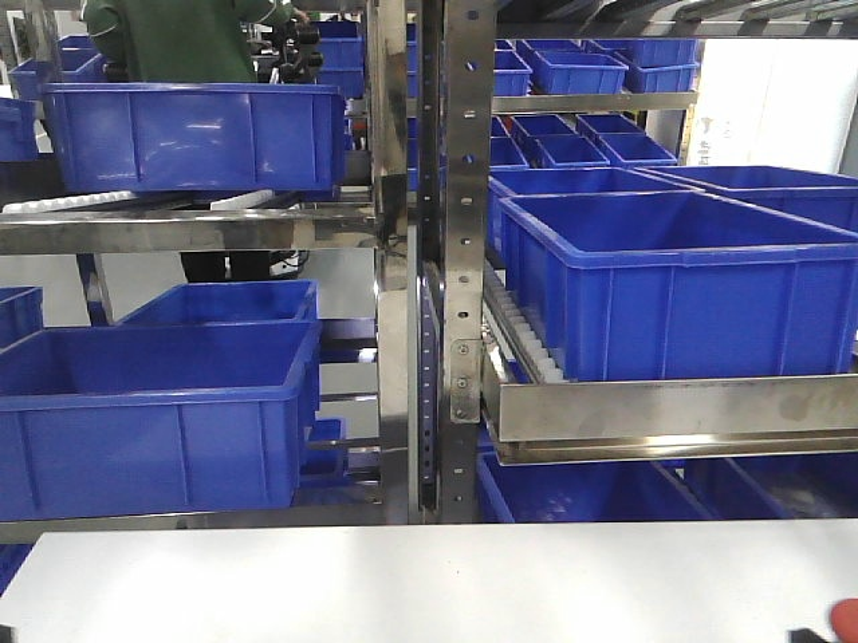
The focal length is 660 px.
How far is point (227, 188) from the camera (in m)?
1.135
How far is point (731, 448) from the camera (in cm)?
79.5
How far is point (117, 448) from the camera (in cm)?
83.9
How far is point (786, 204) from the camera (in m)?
1.218
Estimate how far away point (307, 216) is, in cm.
74.4
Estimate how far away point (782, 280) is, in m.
0.725
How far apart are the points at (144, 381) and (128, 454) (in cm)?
34.8
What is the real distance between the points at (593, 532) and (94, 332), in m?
0.883
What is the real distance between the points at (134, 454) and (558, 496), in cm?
86.4
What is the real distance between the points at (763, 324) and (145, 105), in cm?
97.9
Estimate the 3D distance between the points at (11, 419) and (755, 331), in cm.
90.0
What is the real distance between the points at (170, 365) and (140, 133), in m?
0.396
